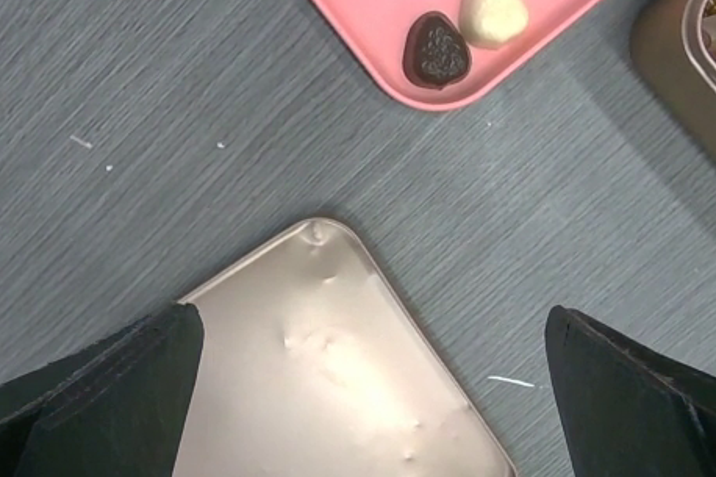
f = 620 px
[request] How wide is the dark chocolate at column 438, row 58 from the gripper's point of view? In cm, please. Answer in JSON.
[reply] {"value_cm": 2.7}
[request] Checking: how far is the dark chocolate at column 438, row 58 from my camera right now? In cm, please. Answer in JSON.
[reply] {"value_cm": 26.7}
